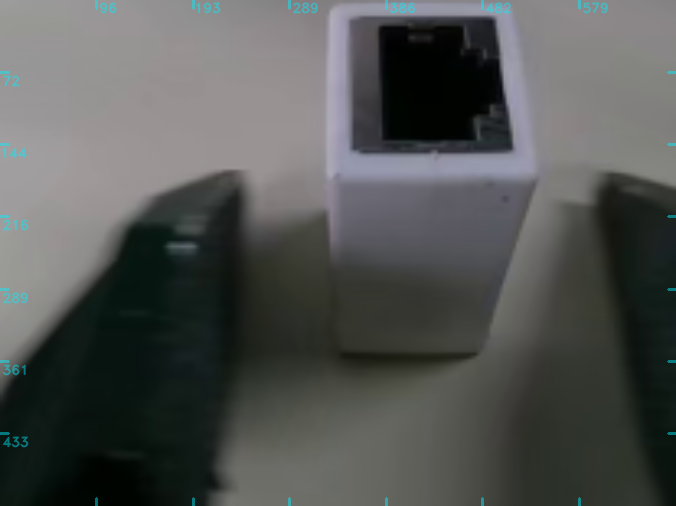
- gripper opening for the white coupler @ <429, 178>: 18 mm
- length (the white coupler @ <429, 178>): 38 mm
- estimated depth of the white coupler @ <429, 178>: 73 mm
